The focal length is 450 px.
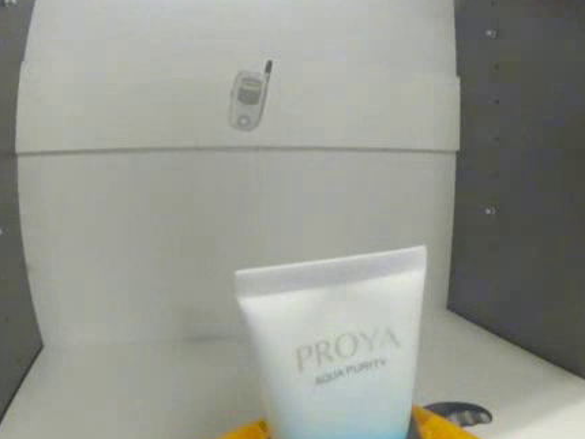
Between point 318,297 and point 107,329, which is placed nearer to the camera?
point 318,297

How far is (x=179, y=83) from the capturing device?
299 millimetres

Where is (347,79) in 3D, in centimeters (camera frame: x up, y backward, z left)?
(12.7, -33.0, -4.2)

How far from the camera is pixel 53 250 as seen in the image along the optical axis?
294 millimetres

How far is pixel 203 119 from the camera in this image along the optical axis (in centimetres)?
30.7

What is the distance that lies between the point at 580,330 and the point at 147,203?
319 mm

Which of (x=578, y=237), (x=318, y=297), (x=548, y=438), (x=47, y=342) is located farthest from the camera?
(x=47, y=342)

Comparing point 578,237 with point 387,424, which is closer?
point 387,424

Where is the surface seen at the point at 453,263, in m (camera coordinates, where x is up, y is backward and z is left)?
(-0.047, -0.379, -0.147)

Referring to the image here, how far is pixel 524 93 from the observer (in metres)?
0.277

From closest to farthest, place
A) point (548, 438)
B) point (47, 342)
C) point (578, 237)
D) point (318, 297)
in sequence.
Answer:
1. point (318, 297)
2. point (548, 438)
3. point (578, 237)
4. point (47, 342)

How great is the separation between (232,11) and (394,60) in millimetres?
143

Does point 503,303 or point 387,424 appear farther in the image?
point 503,303

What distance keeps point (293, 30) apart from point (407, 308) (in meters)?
0.294

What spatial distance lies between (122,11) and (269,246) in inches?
9.40

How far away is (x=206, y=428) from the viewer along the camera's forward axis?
0.214 meters

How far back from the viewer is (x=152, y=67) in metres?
0.292

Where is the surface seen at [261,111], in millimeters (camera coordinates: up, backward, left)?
(92, -316, 25)

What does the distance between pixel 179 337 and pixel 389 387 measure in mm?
267

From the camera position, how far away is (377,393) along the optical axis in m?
0.094

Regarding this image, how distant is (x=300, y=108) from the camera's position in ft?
1.062

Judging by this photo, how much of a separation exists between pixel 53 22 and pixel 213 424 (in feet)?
1.095

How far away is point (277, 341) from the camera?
0.281ft
